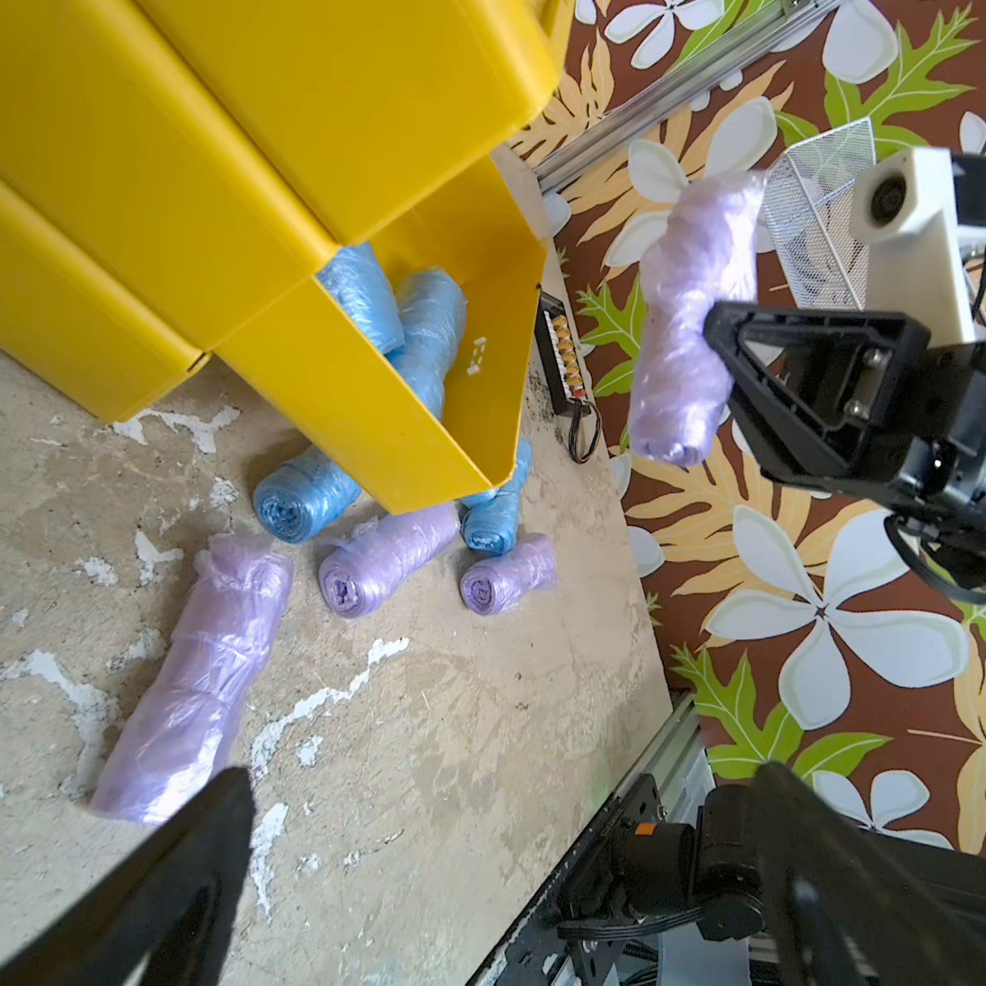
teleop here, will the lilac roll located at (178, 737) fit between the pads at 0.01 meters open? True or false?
False.
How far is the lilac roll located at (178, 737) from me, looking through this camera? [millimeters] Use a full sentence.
Along the camera's viewing axis, the lilac roll located at (178, 737) is 202 millimeters out.
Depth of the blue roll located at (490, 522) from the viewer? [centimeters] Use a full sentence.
The estimated depth of the blue roll located at (490, 522) from the camera is 41.2 centimeters.
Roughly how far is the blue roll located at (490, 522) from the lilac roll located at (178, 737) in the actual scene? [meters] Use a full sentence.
The distance of the blue roll located at (490, 522) from the lilac roll located at (178, 737) is about 0.243 meters.
